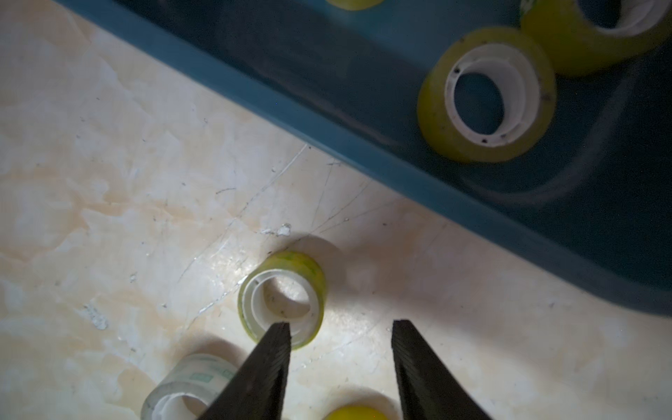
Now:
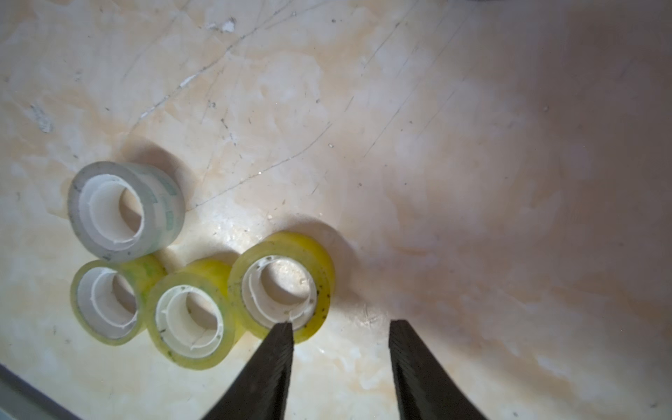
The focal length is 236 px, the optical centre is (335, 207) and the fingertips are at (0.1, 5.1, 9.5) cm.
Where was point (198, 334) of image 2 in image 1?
out of view
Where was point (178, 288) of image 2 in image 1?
out of view
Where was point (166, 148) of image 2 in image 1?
[226, 339]
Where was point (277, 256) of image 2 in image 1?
out of view
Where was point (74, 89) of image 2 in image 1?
[129, 289]
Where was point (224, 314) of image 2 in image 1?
out of view
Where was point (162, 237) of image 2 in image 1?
out of view
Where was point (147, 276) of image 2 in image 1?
out of view
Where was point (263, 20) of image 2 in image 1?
[317, 225]
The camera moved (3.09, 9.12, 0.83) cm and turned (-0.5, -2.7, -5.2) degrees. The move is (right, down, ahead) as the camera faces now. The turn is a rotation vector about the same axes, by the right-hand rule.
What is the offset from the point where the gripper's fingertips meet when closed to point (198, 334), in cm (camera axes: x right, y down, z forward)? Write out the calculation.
Match in image 1: out of view, so can't triangulate
Depth by eye ≈ 12.9 cm
Right of the camera ≈ -7.6 cm
Down from the camera ≈ 6.5 cm
Offset = (right, down, depth) − fingertips = (-7.6, 6.5, 12.9) − (0.1, 5.1, 9.5) = (-7.7, 1.4, 3.4) cm
Would the fingertips close on that exact spot? no
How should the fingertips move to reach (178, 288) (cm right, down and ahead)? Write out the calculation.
Match in image 1: out of view, so can't triangulate
Depth by eye ≈ 11.7 cm
Right of the camera ≈ -7.8 cm
Down from the camera ≈ 3.7 cm
Offset = (right, down, depth) − fingertips = (-7.8, 3.7, 11.7) − (0.1, 5.1, 9.5) = (-7.9, -1.4, 2.2) cm
Would the fingertips close on that exact spot? no
